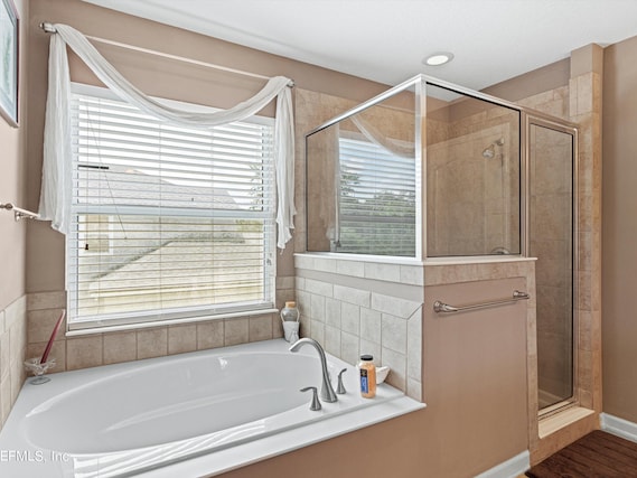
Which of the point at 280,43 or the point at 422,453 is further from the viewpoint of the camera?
the point at 280,43

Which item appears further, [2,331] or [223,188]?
[223,188]

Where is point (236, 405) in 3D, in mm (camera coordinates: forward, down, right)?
(2153, 978, -482)

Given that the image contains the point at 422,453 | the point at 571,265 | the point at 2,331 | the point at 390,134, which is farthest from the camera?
the point at 571,265

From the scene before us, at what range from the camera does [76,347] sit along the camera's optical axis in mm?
1958

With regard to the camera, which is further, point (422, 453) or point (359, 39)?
point (359, 39)

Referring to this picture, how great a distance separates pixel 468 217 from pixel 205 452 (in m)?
1.71

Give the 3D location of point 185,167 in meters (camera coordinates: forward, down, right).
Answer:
(2.27, -0.45, -0.83)

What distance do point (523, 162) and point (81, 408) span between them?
2707 mm

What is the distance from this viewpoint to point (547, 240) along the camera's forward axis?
246 centimetres

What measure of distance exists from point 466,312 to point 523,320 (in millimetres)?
504

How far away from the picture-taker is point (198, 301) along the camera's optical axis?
2.34m

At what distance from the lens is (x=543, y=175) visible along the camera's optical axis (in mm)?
2428

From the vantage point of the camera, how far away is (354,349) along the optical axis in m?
2.13

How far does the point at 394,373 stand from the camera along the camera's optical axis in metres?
1.86

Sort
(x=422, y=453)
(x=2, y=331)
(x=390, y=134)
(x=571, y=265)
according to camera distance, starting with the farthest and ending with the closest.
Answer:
1. (x=571, y=265)
2. (x=390, y=134)
3. (x=422, y=453)
4. (x=2, y=331)

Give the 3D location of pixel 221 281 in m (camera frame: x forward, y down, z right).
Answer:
(2.43, 0.28, -0.65)

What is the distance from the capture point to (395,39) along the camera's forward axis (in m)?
2.42

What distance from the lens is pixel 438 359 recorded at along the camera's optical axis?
1.78 meters

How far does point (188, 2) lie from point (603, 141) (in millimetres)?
2745

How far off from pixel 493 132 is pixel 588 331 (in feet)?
4.89

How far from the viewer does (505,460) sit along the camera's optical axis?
201 centimetres

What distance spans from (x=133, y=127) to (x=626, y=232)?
3116 mm
